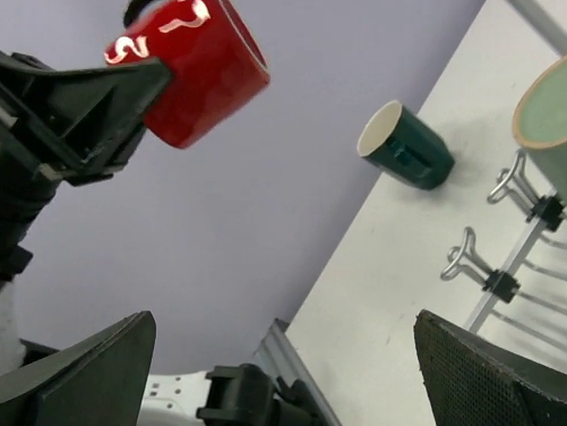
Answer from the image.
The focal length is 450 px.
If the gripper is at the image centre, which way, right or left, must it move in the image to reach the dark teal cup?
Right

From the camera's view, which of right or left makes the statement 'the dark teal cup lies to the ___ of the red mug' true?
Right

Suppose the image is mirrored across its vertical midline. Is the red mug then left or right of centre?
Right

A robot must accept the correct claim about distance to the camera. Which does it accept: the dark teal cup is nearer or the red mug is nearer?
The red mug is nearer

Rebuilding this photo as paper cutout layers, should the red mug be placed in front of the dark teal cup?
Yes

